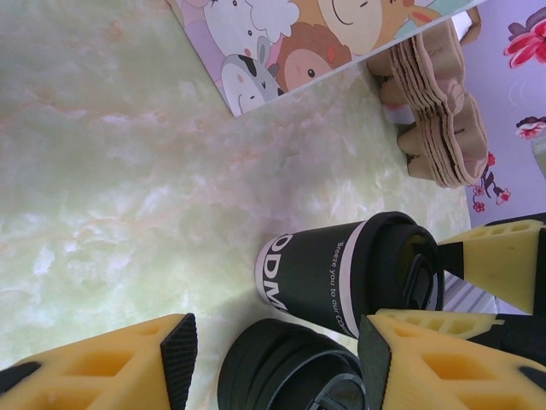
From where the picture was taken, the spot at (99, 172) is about 20.1 cm away.
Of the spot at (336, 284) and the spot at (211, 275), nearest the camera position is the spot at (336, 284).
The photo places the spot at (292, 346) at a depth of 22.3 cm.
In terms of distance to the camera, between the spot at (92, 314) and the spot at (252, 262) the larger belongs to the spot at (252, 262).
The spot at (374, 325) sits 8.0 cm from the camera.
